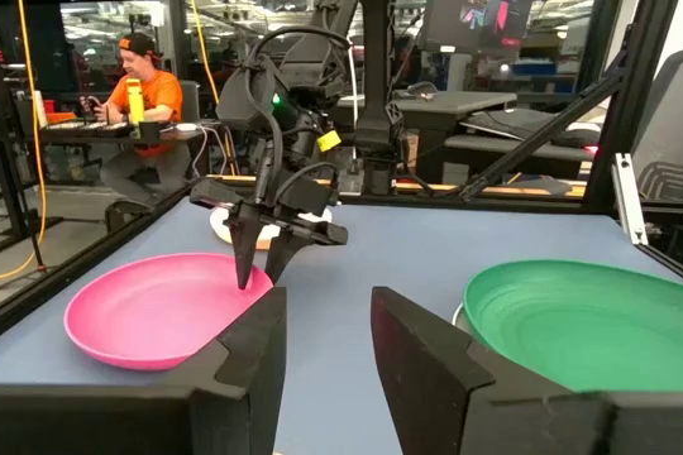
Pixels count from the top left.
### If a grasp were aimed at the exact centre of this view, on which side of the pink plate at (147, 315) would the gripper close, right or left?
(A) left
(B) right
B

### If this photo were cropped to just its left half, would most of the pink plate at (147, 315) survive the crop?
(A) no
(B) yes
B

